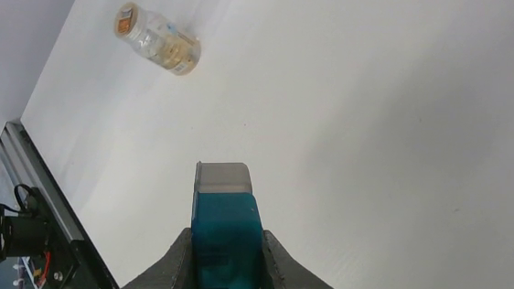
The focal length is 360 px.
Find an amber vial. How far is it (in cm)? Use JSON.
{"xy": [154, 37], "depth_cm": 38.7}
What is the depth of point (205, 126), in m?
0.415
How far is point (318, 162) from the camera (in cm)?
32.7
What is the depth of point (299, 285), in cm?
8.7
